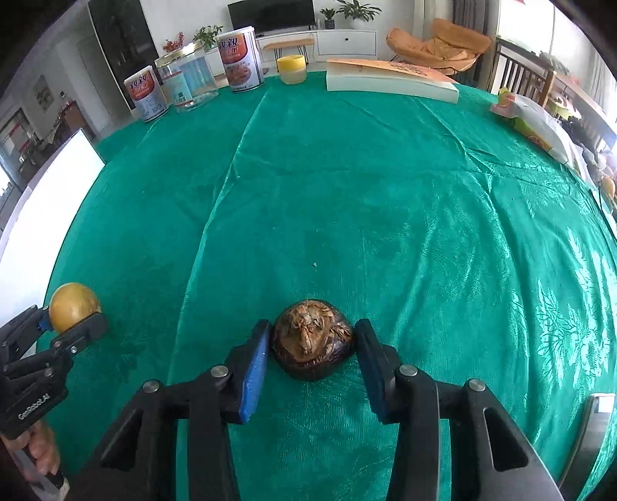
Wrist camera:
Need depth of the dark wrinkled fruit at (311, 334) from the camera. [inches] 4.0 inches
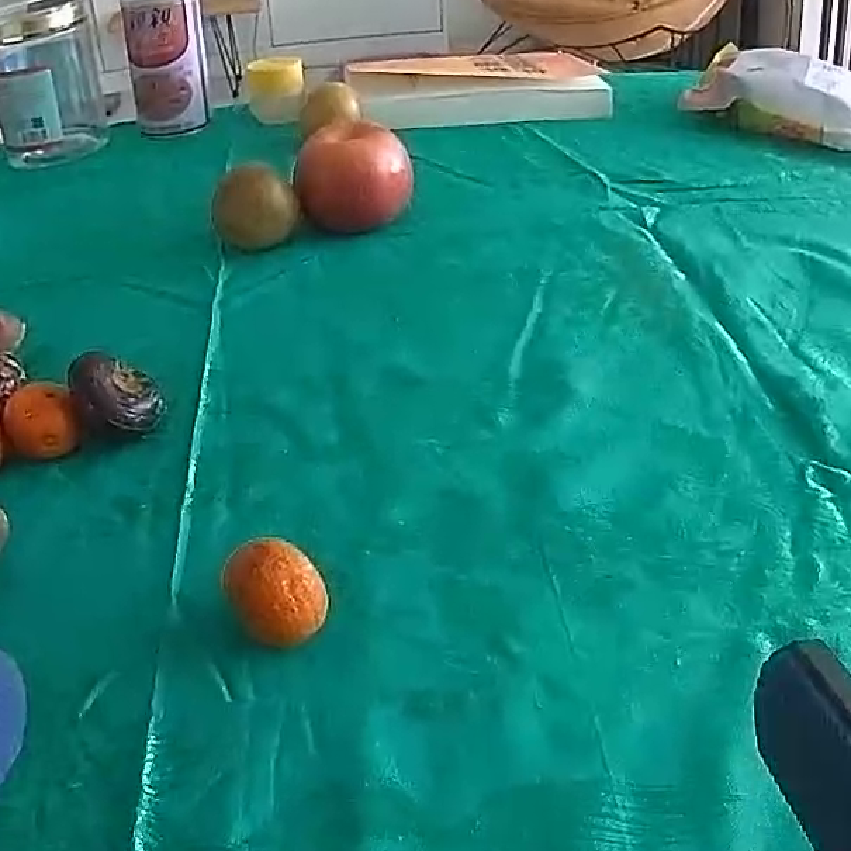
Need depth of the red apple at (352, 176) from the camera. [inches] 18.0 inches
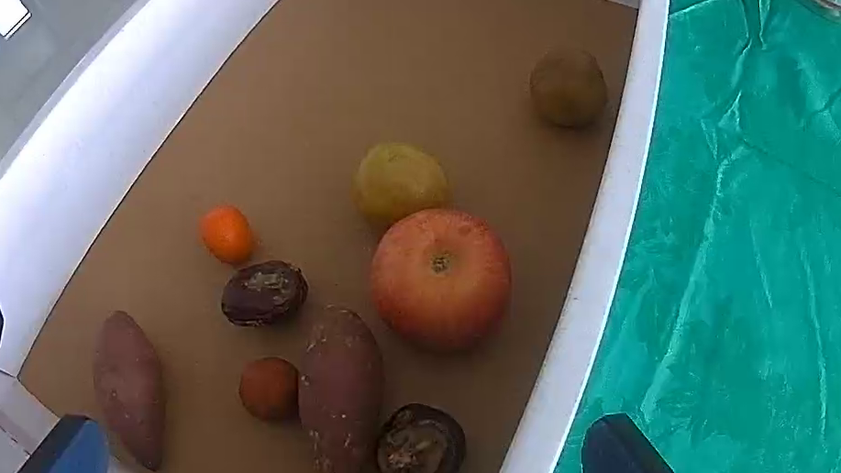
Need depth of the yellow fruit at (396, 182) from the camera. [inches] 11.4 inches
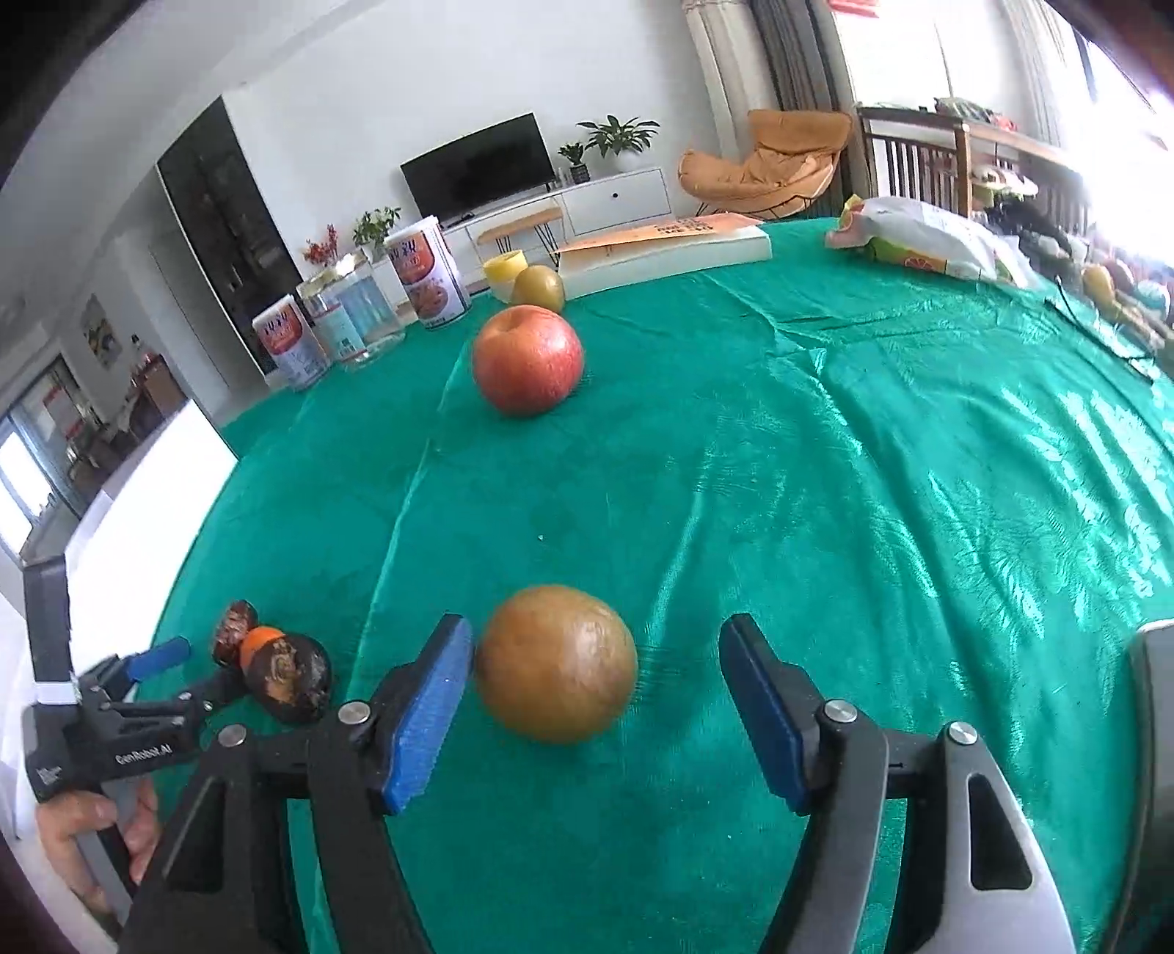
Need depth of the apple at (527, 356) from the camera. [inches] 9.2 inches
